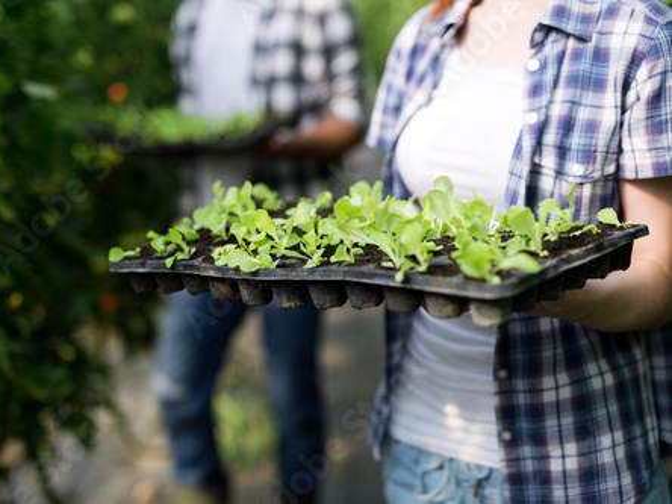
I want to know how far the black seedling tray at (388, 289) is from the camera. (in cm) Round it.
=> 110
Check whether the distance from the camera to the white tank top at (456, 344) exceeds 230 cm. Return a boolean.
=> false
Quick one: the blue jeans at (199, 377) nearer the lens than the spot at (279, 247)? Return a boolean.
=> false
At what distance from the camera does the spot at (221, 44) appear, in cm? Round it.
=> 227
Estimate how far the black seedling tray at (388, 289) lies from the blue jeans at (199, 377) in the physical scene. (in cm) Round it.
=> 111
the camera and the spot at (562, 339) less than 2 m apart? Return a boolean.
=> true
